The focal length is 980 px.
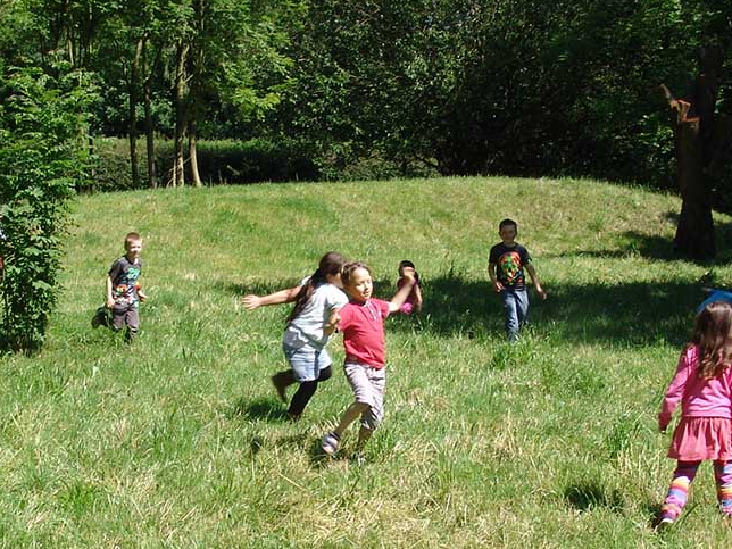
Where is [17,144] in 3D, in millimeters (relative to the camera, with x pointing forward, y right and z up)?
(9655, -3483, 1296)

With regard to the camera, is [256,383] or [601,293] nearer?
[256,383]

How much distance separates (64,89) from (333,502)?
623cm

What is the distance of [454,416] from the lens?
8292mm

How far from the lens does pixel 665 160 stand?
3485cm

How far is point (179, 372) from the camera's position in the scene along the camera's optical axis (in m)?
9.64

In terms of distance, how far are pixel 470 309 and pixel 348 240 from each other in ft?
34.6

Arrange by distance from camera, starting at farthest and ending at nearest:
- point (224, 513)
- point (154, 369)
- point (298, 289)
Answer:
point (154, 369) > point (298, 289) > point (224, 513)

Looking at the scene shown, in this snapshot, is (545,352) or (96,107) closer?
(545,352)

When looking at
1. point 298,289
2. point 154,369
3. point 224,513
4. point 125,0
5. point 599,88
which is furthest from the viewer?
point 599,88

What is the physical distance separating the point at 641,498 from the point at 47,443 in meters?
4.22

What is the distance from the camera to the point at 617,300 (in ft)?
51.1

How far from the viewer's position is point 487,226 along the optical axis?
87.8 feet

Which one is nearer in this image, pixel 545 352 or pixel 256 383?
pixel 256 383

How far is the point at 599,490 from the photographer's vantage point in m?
6.73

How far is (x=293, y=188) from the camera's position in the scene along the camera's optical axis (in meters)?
28.2

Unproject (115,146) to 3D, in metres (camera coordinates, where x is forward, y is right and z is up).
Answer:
(39.87, -10.31, 5.28)

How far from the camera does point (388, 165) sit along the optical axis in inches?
1526

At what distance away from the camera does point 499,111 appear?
124ft

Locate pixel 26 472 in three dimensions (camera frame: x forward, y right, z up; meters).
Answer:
(6.50, -2.29, -1.33)

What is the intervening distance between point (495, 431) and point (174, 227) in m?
16.9

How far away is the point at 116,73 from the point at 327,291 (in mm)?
27390

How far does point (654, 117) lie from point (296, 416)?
2239 cm
